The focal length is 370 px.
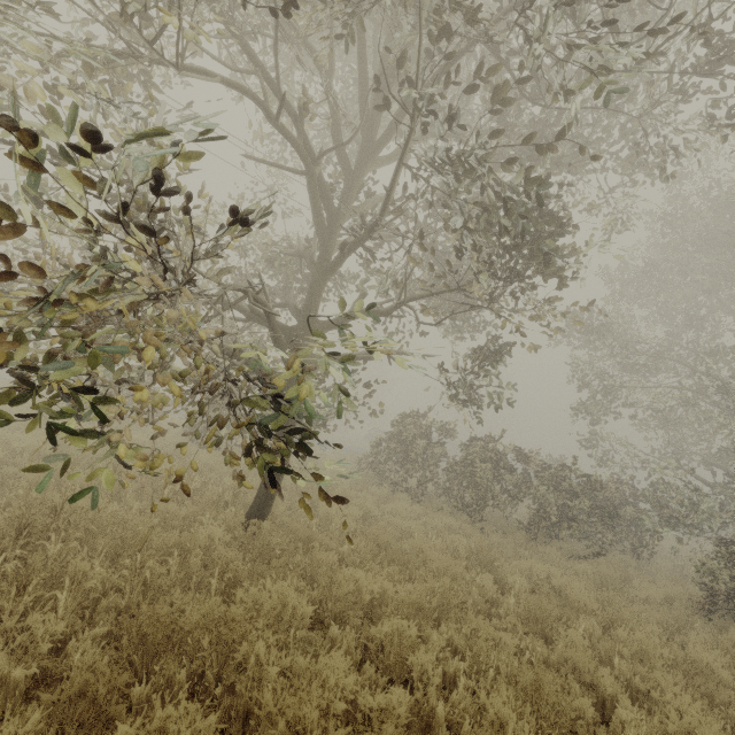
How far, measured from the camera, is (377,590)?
4.96m

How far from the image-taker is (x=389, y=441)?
14328 millimetres

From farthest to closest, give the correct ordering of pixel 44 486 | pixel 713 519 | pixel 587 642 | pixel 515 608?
pixel 713 519
pixel 515 608
pixel 587 642
pixel 44 486

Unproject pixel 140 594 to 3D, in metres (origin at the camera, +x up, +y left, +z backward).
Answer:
(-2.42, 2.42, -3.92)

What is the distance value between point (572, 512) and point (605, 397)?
5.27 meters

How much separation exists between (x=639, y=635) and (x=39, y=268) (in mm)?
8318

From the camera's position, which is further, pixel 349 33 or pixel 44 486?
pixel 349 33

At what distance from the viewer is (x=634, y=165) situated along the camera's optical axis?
7.63 metres

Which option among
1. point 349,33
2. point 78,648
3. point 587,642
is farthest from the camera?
point 587,642

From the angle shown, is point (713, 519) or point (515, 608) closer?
point (515, 608)

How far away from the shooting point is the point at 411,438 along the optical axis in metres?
14.1

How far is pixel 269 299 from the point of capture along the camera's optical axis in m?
6.25

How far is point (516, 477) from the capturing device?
12.4m

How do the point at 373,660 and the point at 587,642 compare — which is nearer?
the point at 373,660

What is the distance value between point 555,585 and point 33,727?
26.9ft

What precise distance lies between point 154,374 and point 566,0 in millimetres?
5310

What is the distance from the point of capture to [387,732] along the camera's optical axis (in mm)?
2943

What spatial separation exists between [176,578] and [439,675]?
10.2 ft

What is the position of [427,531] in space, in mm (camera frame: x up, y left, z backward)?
(-4530, -1669, -10172)

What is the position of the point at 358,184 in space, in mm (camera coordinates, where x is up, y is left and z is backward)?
(3914, 184, -7852)

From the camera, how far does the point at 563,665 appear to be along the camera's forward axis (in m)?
4.92

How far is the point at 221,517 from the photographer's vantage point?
6.04 meters

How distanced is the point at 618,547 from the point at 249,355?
53.6 ft
